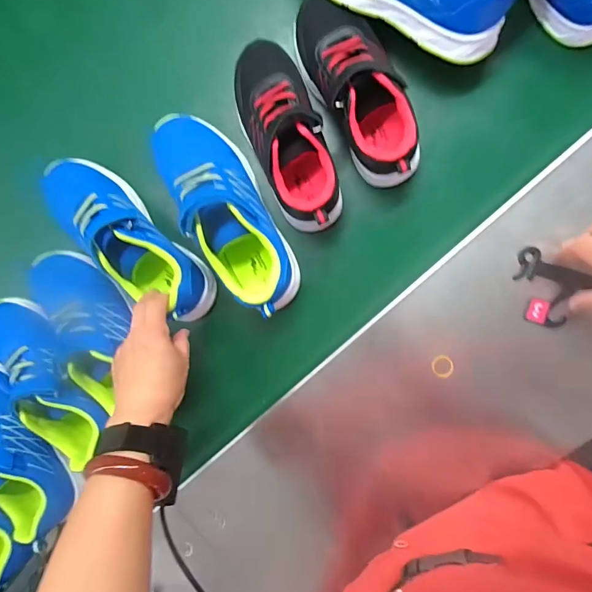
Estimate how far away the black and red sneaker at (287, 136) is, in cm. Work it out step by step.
Opposite edges: (245, 45), (331, 226)
Real size across the view ≈ 21.4 cm
Size in the image = √((331 − 245)² + (226 − 45)²) = 200 px
Focal length ≈ 400 px
Distance = focal length × real size / size in the image = 400 × 21.4 / 200 = 42.8 cm
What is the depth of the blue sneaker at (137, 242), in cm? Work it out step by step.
Opposite edges: (53, 162), (204, 316)
Real size across the view ≈ 24.5 cm
Size in the image = √((204 − 53)² + (316 − 162)²) = 216 px
Distance = focal length × real size / size in the image = 400 × 24.5 / 216 = 45.4 cm
